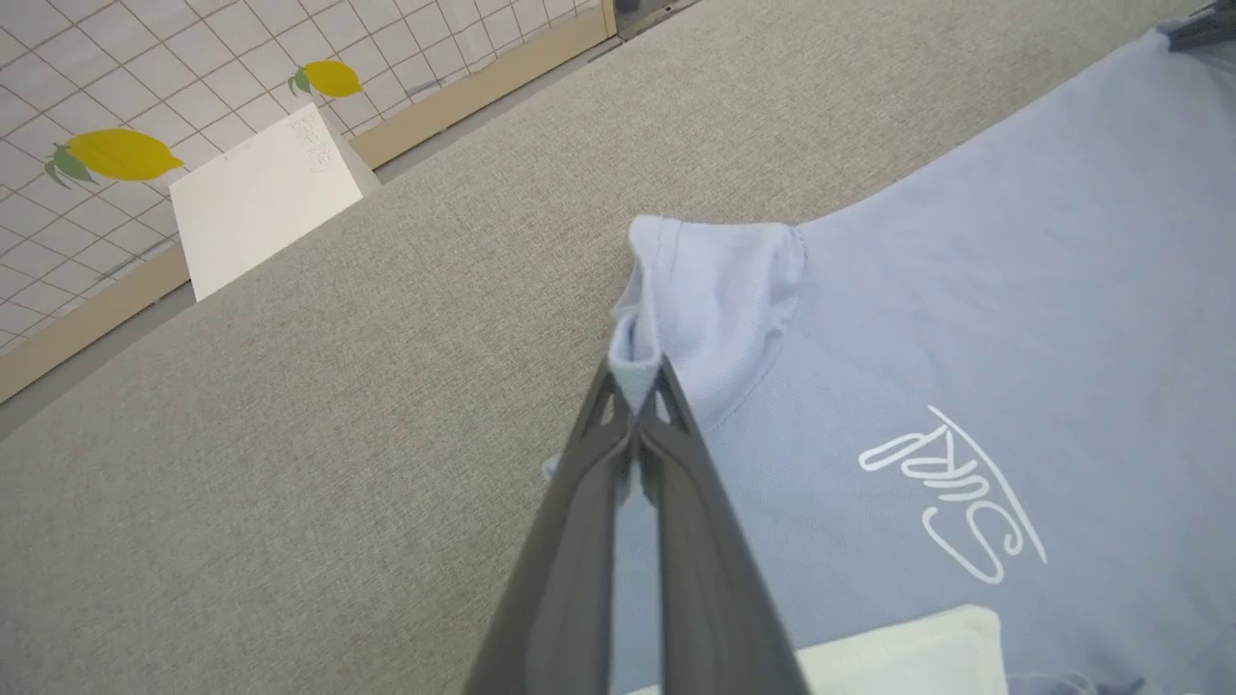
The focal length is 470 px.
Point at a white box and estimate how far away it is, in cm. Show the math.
Position in the image: (255, 199)
Edges: (183, 244), (346, 142)
Apparent span = sqrt((346 - 183)**2 + (244 - 142)**2) = 192 px
Physical span ~ 22.4 cm
Depth = focal length * physical span / apparent span = 470 * 22.4 / 192 = 54.8 cm
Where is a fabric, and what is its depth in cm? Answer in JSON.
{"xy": [272, 488], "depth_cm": 18.1}
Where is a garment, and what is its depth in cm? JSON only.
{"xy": [946, 348], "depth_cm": 16.9}
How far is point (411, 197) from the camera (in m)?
0.238
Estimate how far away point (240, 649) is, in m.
0.159
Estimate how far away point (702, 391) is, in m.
0.164
